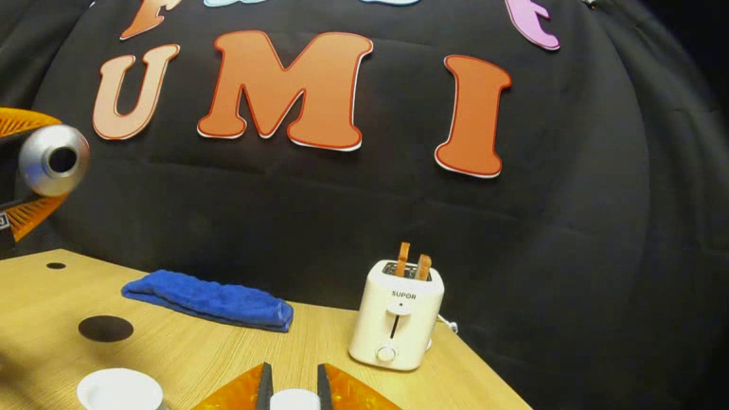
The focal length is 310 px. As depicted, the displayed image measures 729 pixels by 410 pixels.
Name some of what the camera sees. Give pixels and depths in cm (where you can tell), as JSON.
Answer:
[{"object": "table", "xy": [213, 349], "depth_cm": 37.2}, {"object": "dark round coaster", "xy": [105, 328], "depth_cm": 31.5}, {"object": "teacup lid", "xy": [294, 407]}]

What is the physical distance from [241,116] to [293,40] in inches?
9.59

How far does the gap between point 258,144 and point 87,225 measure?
1.987 feet

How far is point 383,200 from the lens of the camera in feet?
2.027

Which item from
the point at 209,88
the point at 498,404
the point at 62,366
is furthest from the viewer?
the point at 209,88

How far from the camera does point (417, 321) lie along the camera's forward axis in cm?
41.0

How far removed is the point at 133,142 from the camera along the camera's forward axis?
0.605m

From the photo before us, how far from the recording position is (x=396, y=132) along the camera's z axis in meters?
0.599

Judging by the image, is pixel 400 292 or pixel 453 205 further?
pixel 453 205

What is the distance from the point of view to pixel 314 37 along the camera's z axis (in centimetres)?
59.2

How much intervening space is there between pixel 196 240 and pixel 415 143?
0.548 m

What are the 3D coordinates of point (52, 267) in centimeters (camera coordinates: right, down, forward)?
(-79.3, 16.4, 45.1)

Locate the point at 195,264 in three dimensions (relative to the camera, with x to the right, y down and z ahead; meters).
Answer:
(-0.401, 0.160, 0.629)

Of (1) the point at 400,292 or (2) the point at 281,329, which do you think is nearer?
(1) the point at 400,292

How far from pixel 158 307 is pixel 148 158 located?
0.425 meters

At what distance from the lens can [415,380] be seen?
389 millimetres

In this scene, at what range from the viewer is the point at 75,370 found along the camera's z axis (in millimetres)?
187

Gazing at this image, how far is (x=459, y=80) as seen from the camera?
1.912 ft
